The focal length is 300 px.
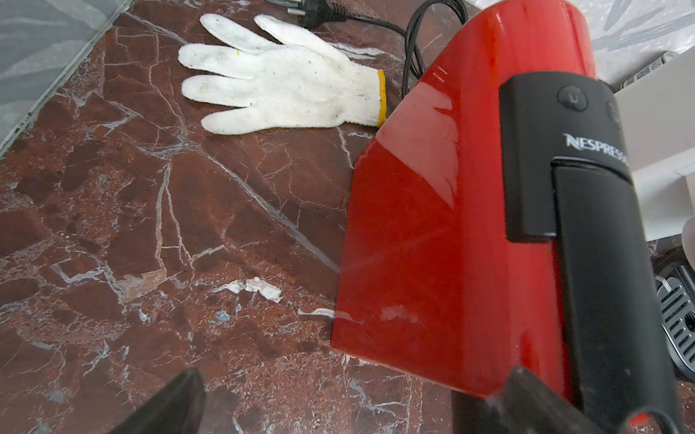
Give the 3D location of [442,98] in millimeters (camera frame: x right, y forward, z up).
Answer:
(57, 177, 66)

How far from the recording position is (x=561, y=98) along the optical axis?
123 millimetres

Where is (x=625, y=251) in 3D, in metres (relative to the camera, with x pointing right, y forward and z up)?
(0.097, 0.103, -0.011)

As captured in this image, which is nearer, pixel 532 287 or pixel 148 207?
pixel 532 287

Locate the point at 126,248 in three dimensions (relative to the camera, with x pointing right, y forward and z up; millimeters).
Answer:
(-175, 241, -23)

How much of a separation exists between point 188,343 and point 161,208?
0.106 m

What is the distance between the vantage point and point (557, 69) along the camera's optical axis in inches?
5.33

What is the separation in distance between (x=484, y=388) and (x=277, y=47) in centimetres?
33.7

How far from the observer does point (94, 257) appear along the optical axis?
0.234m

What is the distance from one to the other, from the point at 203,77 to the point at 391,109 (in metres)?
0.202

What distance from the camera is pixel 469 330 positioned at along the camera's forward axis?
118mm

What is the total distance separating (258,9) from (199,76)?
11.4 centimetres

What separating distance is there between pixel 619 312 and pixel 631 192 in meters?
0.048

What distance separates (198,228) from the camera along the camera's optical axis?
0.259 meters

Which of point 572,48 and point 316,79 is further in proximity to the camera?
point 316,79

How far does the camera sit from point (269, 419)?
236 mm

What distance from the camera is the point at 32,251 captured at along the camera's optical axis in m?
0.225

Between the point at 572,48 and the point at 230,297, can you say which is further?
the point at 230,297

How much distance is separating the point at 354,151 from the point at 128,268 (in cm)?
22.3

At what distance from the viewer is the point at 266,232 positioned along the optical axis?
27.4 cm

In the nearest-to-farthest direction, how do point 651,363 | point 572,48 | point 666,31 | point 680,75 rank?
1. point 651,363
2. point 572,48
3. point 680,75
4. point 666,31

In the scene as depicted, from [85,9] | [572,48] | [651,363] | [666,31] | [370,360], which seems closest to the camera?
[651,363]

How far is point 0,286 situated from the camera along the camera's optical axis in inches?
8.46
